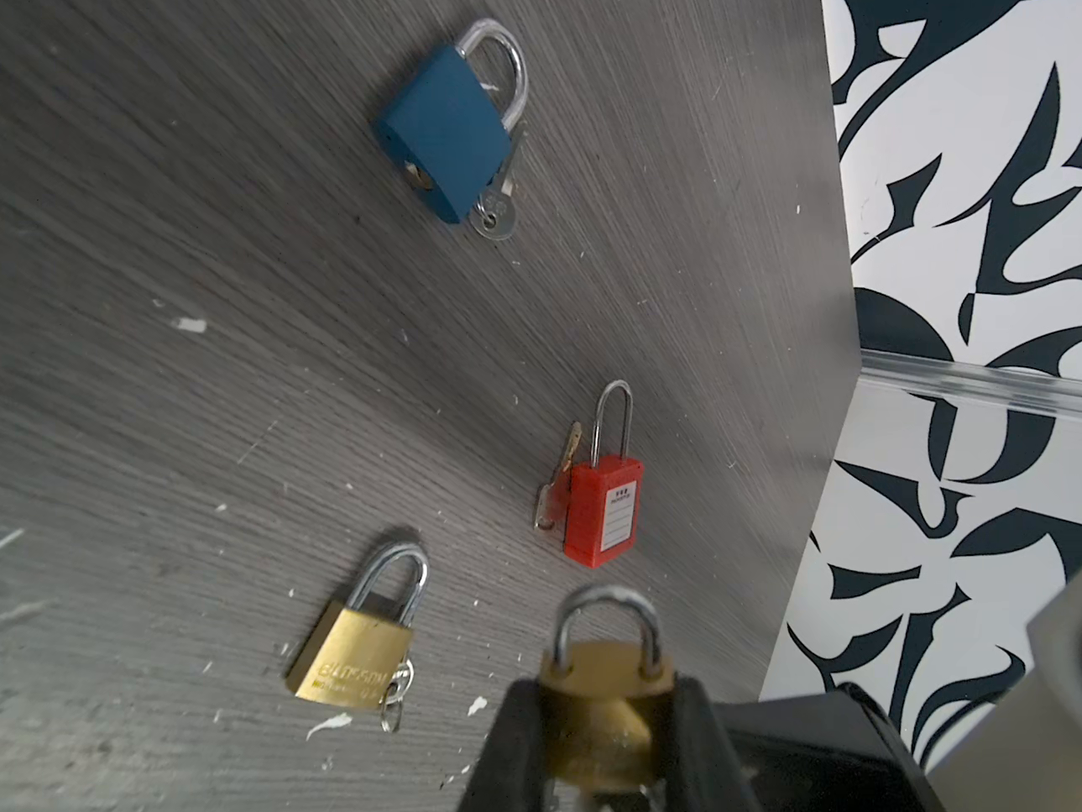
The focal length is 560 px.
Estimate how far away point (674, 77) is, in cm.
29.7
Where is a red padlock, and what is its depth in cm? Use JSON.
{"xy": [604, 494], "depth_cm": 27.4}
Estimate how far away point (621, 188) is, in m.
0.277
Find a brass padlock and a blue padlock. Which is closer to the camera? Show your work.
Brass padlock: pixel (604, 679), depth ≈ 8.7 cm
Blue padlock: pixel (441, 130), depth ≈ 17.4 cm
Depths: 8.7 < 17.4
Closer to the camera: brass padlock
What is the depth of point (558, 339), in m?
0.258
